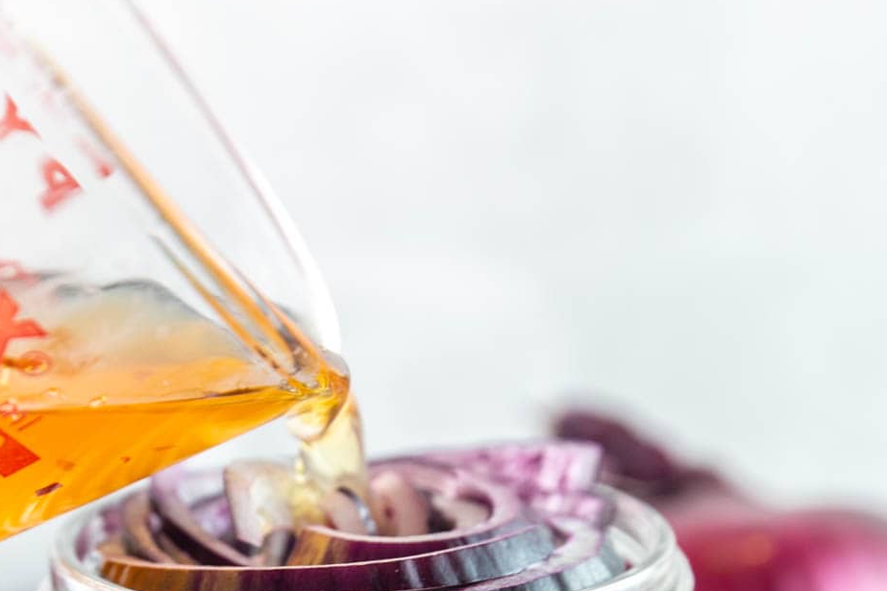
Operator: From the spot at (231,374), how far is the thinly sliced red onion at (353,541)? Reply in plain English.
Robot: Measured point to point, the spot at (231,374) and the thinly sliced red onion at (353,541) are 2.8 centimetres apart.
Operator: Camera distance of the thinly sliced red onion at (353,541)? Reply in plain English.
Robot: The thinly sliced red onion at (353,541) is at a depth of 36.8 centimetres.
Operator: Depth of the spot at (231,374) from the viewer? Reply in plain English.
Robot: The z-distance from the camera to the spot at (231,374) is 35.7 centimetres.
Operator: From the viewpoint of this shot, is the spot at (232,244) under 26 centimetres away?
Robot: no
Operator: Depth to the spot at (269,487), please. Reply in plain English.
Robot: Relative to the camera, the spot at (269,487) sits at a depth of 38.6 centimetres.
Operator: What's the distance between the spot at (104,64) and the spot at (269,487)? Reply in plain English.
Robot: The actual distance between the spot at (104,64) and the spot at (269,487) is close to 6.2 centimetres.
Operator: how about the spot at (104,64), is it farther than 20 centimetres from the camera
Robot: yes
